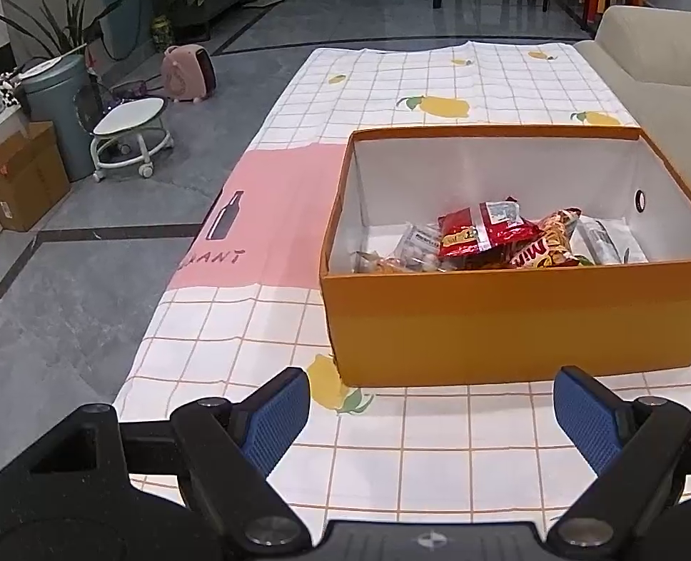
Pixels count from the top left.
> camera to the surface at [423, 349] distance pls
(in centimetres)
The camera is 37.0 cm from the surface at [423, 349].
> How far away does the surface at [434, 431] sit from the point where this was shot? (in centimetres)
Depth: 37.0 cm.
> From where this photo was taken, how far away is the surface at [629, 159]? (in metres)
0.467 m.
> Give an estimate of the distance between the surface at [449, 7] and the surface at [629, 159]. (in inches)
It comes to 118.7 in.
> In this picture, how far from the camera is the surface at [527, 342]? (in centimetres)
About 35.5 cm.
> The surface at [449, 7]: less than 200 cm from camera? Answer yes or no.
no
